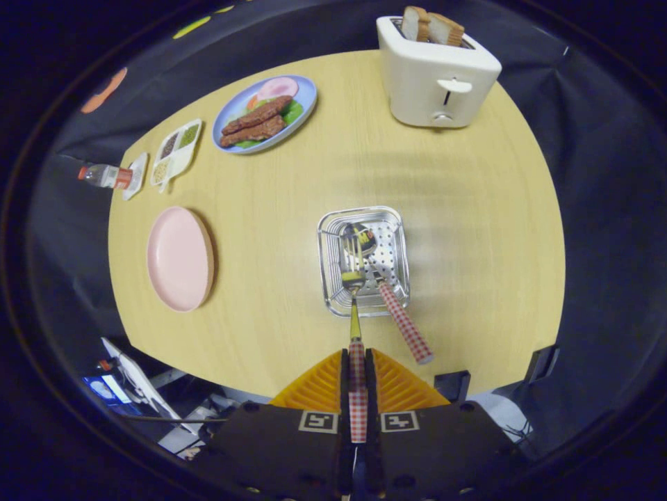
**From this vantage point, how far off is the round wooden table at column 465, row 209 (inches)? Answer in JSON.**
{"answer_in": 10.6}

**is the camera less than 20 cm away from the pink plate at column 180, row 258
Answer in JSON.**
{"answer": false}

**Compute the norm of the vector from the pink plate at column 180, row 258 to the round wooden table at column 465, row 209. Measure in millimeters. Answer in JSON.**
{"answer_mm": 504}

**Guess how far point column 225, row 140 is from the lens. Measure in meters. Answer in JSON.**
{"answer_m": 0.319}

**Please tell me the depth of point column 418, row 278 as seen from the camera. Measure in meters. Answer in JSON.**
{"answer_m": 0.284}

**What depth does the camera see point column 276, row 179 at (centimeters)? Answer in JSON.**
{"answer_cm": 32.7}

